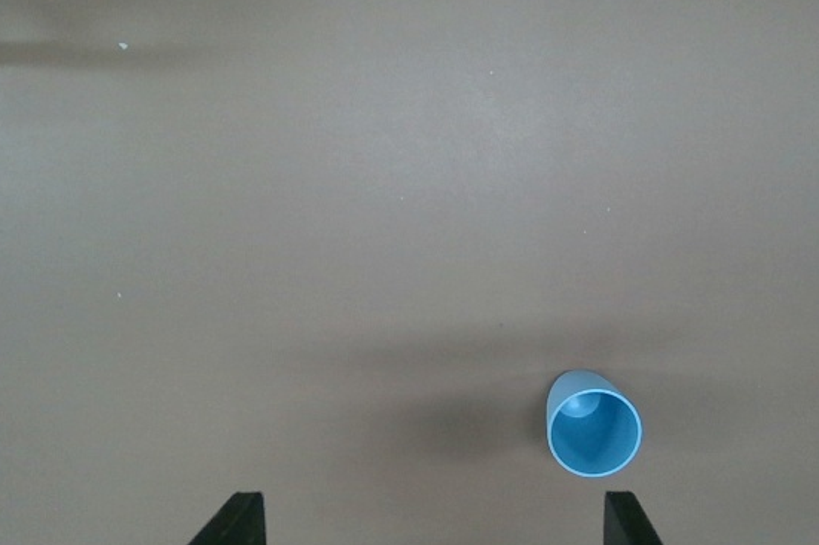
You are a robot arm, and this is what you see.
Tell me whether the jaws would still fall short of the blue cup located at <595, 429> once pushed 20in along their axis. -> no
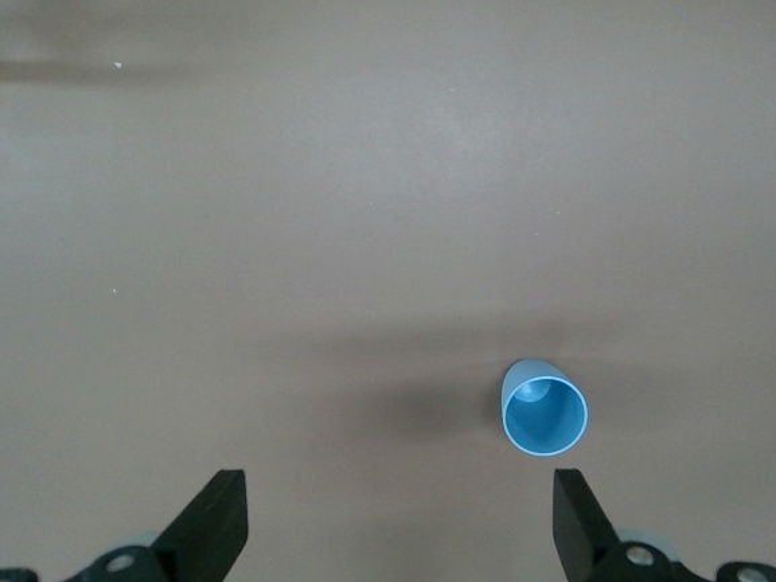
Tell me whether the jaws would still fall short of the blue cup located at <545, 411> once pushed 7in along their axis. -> yes
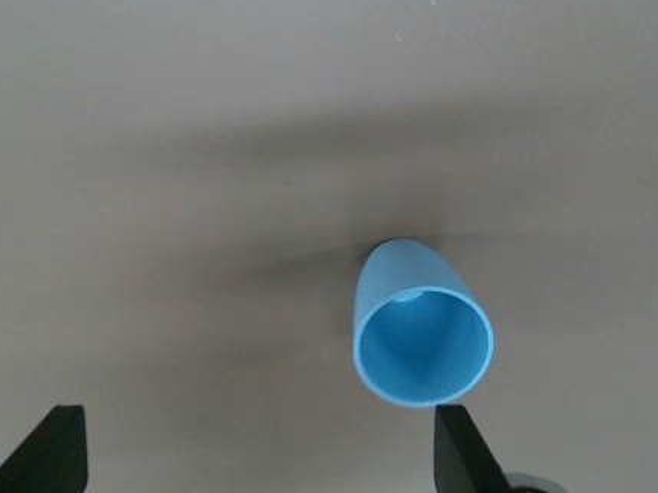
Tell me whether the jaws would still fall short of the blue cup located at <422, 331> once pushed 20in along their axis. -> no
